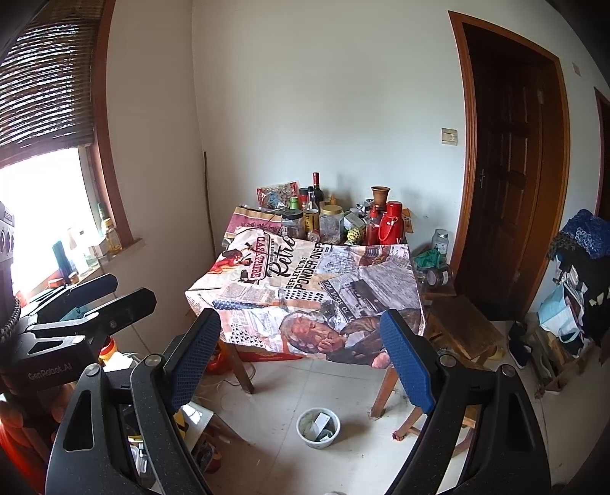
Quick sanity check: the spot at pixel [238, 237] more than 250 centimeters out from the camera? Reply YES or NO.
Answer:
NO
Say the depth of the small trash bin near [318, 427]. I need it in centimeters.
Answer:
80.2 centimeters
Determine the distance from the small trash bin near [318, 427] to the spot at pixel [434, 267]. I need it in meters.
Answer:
0.927 meters
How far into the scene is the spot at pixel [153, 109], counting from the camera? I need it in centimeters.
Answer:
86.5 centimeters
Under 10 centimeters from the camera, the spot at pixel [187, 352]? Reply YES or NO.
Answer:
YES
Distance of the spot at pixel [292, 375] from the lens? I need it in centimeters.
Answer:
117.9 centimeters
